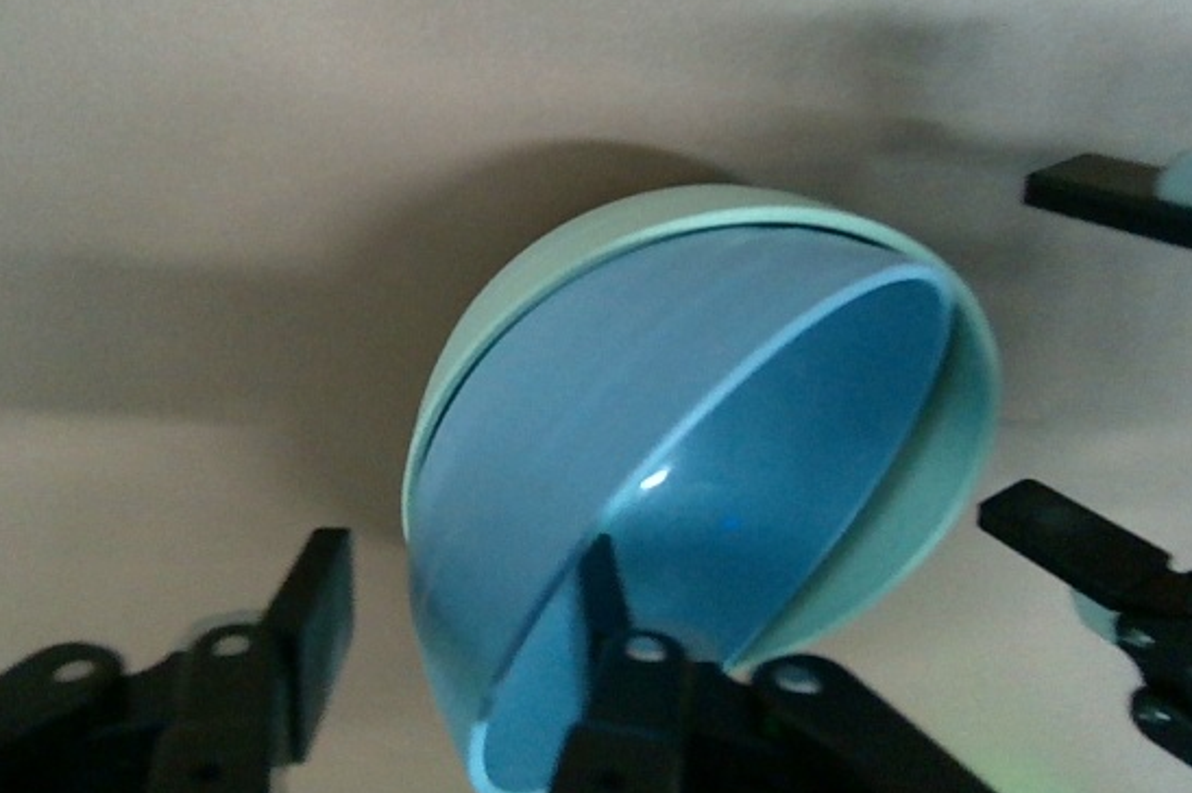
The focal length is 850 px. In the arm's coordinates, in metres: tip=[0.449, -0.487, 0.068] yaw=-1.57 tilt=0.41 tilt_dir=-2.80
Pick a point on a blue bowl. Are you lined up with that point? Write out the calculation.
Blue bowl: pixel (724, 495)
Where the gripper would land: (459, 607)
Offset right in the image ≈ 0.078 m
Offset up in the image ≈ -0.029 m (measured parallel to the ground, though from here the point appears above the landing spot)
Image right, in the arm's axes = (cos(yaw), sin(yaw)) = (cos(-1.57), sin(-1.57)) = (0.001, -1.000)
Image up, in the arm's axes = (-sin(yaw), cos(yaw)) = (1.000, 0.001)
Move = offset right · image right + offset up · image up = 0.078 · (0.001, -1.000) + (-0.029) · (1.000, 0.001) = (-0.029, -0.078) m
Target = tip + move = (0.449, -0.487) + (-0.029, -0.078) = (0.420, -0.565) m
Length of the move = √((-0.029)² + (-0.078)²) = 0.083 m
Lined up (within 0.02 m)? 0.083 ≥ 0.02, so no
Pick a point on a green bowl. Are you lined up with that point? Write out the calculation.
Green bowl: pixel (933, 486)
Where the gripper would land: (459, 607)
Offset right in the image ≈ 0.119 m
Offset up in the image ≈ -0.009 m (measured parallel to the ground, though from here the point appears above the landing spot)
Image right, in the arm's axes = (cos(yaw), sin(yaw)) = (cos(-1.57), sin(-1.57)) = (0.001, -1.000)
Image up, in the arm's axes = (-sin(yaw), cos(yaw)) = (1.000, 0.001)
Move = offset right · image right + offset up · image up = 0.119 · (0.001, -1.000) + (-0.009) · (1.000, 0.001) = (-0.009, -0.119) m
Target = tip + move = (0.449, -0.487) + (-0.009, -0.119) = (0.440, -0.606) m
Length of the move = √((-0.009)² + (-0.119)²) = 0.119 m
Lined up (within 0.02 m)? 0.119 ≥ 0.02, so no
